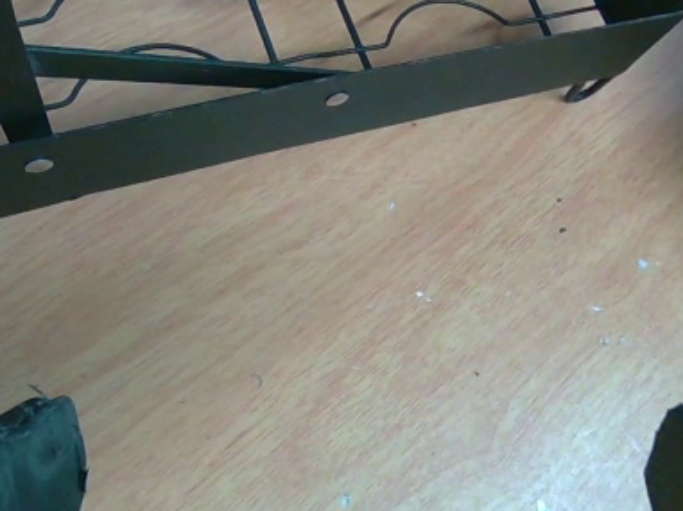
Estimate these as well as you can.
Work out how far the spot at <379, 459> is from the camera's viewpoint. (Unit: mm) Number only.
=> 264
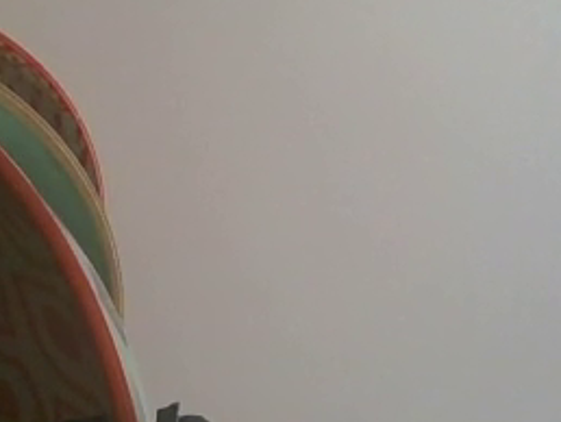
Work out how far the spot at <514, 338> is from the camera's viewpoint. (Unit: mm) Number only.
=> 640
